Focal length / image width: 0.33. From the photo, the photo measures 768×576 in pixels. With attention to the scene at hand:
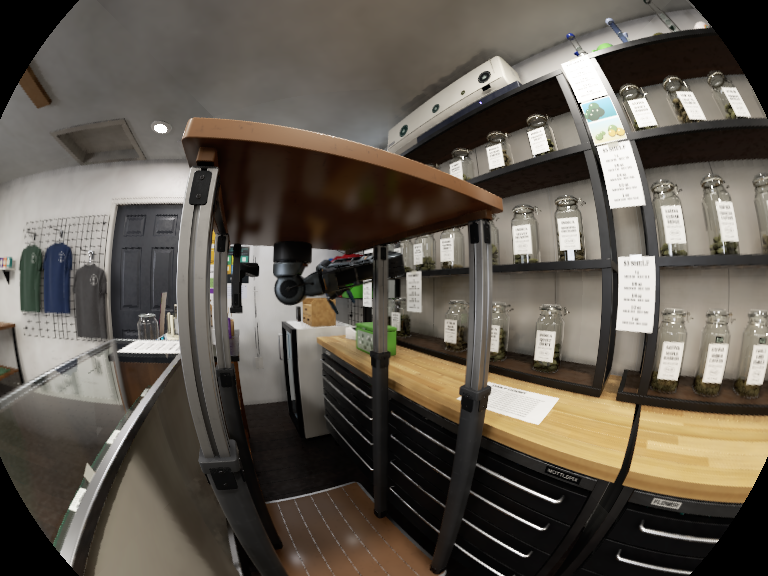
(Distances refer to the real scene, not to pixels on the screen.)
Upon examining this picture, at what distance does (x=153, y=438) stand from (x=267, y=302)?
2.120 m

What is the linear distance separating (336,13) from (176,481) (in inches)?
72.23

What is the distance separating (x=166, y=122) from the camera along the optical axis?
1.159 meters

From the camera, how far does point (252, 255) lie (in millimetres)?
2220

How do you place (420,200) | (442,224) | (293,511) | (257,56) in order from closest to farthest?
(420,200) < (442,224) < (293,511) < (257,56)

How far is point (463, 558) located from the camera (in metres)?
0.517

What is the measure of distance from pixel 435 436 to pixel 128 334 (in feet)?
9.239

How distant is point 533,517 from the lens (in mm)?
377

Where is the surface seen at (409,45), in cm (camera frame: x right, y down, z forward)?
(13.8, -131.4, 91.6)

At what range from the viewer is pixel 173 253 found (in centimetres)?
184.7

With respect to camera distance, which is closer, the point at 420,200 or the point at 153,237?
the point at 420,200

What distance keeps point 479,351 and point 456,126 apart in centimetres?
114.0

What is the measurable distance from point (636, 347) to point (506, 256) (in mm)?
764

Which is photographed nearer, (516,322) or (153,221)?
(516,322)

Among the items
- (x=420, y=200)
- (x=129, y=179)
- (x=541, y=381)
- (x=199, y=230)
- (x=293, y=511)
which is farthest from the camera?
(x=129, y=179)

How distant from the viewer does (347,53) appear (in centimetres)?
97.5

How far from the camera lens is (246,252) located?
218.6cm

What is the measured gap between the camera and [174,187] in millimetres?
1760

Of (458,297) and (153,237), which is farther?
(153,237)

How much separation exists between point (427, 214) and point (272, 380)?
7.964 ft

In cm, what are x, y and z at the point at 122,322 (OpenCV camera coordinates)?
(-257.3, 33.9, 151.2)

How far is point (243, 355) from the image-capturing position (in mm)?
2160

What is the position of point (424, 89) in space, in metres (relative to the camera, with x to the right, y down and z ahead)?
(0.268, -1.314, 1.299)
